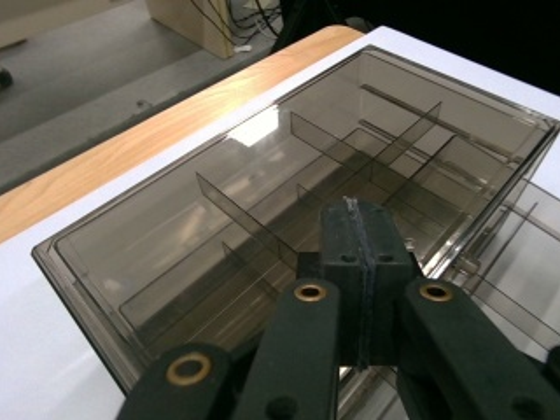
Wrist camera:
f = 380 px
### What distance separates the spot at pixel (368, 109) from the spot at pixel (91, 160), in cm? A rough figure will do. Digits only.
26

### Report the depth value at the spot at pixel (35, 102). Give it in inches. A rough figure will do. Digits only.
58

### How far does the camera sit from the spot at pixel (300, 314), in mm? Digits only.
65

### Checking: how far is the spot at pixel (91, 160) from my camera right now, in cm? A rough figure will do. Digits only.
38

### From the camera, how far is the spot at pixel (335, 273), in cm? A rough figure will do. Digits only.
8

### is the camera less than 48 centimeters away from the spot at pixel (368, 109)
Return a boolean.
True

